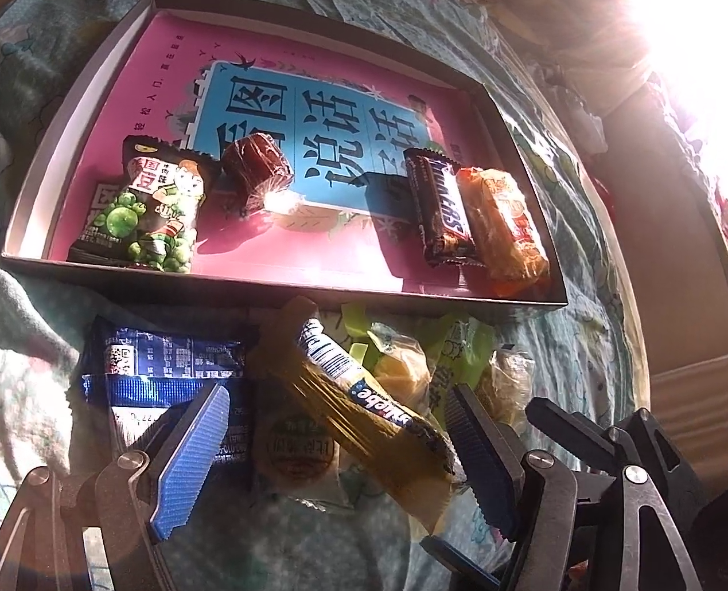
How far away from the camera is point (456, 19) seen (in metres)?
0.46

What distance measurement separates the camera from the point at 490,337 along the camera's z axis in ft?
0.62

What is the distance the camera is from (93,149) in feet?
0.42

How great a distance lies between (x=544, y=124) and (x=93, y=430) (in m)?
0.58

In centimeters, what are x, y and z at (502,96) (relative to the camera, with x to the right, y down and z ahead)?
(18.9, -26.4, 39.3)

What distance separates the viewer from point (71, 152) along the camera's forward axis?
0.12 m

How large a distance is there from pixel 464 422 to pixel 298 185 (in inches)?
5.55

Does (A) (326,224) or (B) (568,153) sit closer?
(A) (326,224)

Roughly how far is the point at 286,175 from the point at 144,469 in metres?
0.13

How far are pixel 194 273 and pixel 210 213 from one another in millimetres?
33

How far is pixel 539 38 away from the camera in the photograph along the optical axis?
1.21 m

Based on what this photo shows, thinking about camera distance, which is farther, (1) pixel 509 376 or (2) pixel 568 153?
(2) pixel 568 153

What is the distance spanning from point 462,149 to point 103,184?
254 millimetres

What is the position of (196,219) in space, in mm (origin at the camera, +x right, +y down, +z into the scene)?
(-69, -32, 132)

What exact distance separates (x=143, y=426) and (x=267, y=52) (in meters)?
0.25

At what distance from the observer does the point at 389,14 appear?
1.194 ft

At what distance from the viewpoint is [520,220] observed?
219 millimetres

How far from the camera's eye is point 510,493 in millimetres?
68

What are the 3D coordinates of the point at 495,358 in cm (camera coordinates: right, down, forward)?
(7.7, 3.6, 19.3)

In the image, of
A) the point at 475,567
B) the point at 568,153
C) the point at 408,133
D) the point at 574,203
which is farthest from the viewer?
the point at 568,153

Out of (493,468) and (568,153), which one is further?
(568,153)

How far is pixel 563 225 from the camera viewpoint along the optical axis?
0.31 m

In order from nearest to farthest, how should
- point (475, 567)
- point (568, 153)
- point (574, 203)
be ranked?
point (475, 567) < point (574, 203) < point (568, 153)
